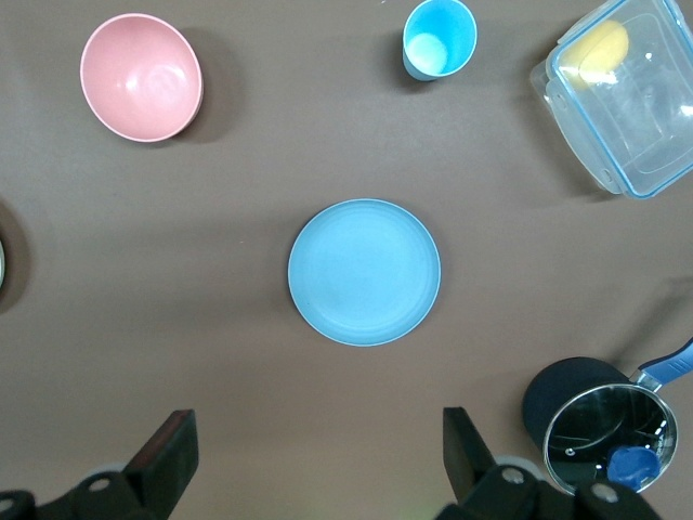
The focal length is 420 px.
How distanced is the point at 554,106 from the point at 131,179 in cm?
53.6

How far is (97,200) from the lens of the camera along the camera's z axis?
21.78 inches

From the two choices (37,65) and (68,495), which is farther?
(37,65)

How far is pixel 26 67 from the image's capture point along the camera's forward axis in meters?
0.517

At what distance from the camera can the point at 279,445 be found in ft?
2.076

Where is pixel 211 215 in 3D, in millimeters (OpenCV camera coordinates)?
(-183, -62, 558)

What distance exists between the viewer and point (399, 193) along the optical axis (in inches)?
21.74

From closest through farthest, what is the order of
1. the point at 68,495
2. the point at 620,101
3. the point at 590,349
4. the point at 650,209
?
the point at 68,495
the point at 620,101
the point at 650,209
the point at 590,349

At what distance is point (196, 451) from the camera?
149 millimetres

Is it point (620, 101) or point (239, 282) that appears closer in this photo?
point (620, 101)

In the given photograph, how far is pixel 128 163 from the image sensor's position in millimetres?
543

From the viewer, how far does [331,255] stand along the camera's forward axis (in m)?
0.567

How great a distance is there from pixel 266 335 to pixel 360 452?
9.15 inches

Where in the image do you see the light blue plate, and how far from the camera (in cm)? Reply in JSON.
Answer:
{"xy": [365, 272], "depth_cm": 57.3}

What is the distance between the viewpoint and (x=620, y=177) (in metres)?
0.477

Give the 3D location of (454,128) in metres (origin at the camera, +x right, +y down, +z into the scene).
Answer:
(0.134, -0.170, 0.533)

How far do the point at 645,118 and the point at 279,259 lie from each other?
47.1cm

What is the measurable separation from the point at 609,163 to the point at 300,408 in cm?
51.7
